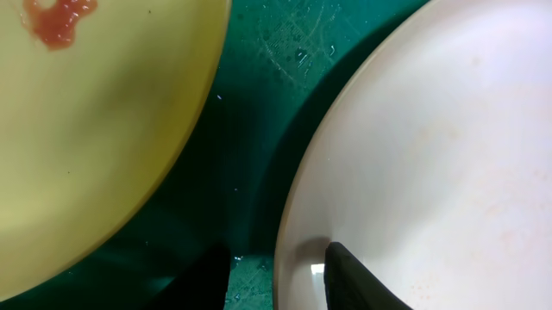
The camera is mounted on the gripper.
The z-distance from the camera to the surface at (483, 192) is 10.9 cm.
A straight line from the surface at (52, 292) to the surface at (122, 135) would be 6.0 cm long.
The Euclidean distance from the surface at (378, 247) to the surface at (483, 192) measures 4.8 cm.
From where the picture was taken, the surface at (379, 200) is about 9.9 cm away.
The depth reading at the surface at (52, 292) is 9.1 cm.
